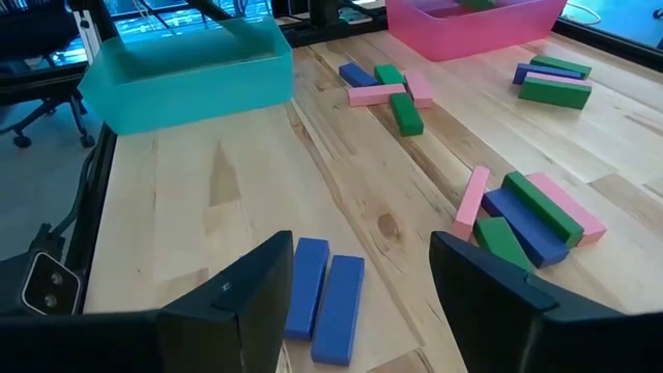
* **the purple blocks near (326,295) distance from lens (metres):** 0.24
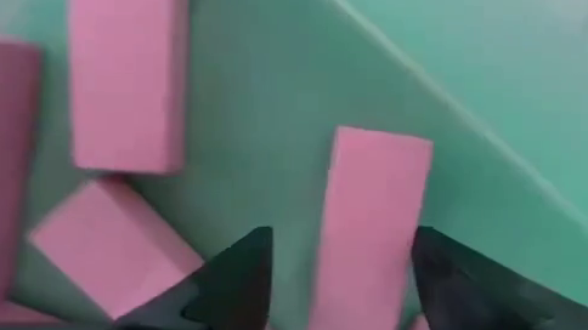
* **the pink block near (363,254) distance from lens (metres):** 0.10
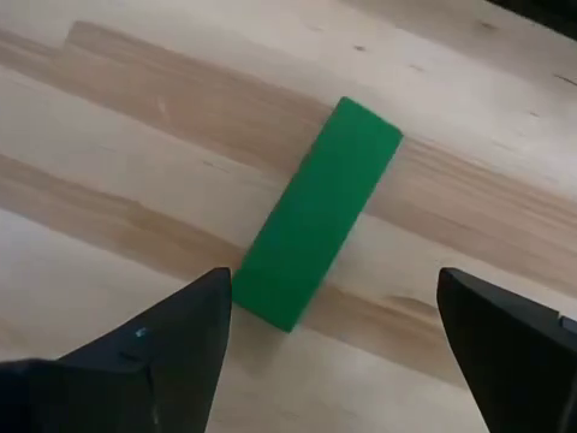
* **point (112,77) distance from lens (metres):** 0.15
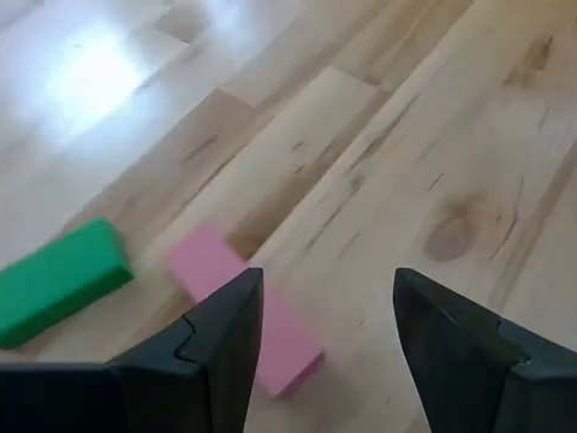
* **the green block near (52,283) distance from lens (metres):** 0.16
